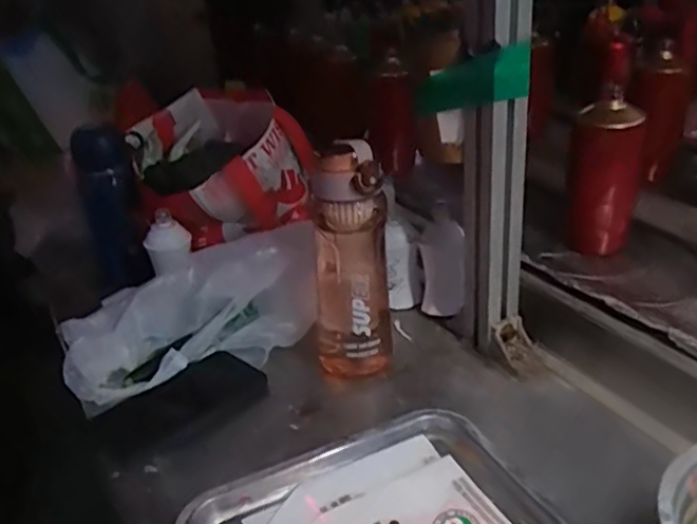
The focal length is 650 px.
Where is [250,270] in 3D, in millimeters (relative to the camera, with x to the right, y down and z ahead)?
(-105, 10, 701)

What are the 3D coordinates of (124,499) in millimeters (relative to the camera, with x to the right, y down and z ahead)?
(-183, 193, 531)

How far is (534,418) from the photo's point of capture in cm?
59.5

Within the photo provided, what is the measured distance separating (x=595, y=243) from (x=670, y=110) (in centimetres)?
34.7

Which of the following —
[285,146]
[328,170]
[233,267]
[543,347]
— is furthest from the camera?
[285,146]

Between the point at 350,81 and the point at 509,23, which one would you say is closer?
the point at 509,23

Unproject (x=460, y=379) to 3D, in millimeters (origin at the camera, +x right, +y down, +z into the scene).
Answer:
(114, 119, 660)

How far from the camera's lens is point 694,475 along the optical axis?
481 mm

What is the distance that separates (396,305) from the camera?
31.51 inches

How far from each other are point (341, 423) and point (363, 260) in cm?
16.2

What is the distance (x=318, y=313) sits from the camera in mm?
708

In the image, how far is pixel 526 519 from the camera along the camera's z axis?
482 millimetres

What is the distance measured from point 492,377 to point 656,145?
57.8 centimetres

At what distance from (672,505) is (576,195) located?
45.4 centimetres

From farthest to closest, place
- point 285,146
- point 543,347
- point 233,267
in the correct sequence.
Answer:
point 285,146
point 543,347
point 233,267

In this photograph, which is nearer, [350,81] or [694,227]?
[694,227]

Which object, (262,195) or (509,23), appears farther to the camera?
(262,195)

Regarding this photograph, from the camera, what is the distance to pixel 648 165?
102.3 centimetres

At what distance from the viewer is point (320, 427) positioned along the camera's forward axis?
2.031ft

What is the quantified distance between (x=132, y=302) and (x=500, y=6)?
1.538ft

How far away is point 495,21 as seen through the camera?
55.3 centimetres

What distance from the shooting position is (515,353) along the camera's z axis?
68.7 centimetres

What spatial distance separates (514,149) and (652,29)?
1348 mm
